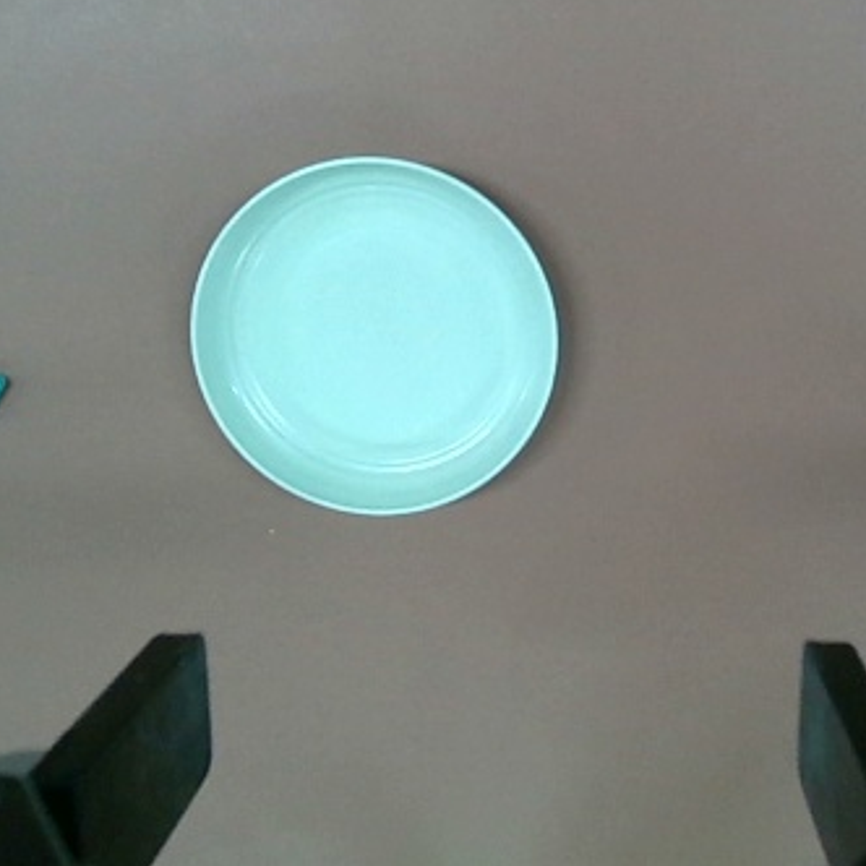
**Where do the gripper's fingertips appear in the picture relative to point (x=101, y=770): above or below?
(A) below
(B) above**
(B) above

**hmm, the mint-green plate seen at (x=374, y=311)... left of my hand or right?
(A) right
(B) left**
(B) left

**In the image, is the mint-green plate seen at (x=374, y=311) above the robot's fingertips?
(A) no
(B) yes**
(B) yes

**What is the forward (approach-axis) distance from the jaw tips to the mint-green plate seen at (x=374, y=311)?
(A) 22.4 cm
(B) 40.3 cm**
(B) 40.3 cm

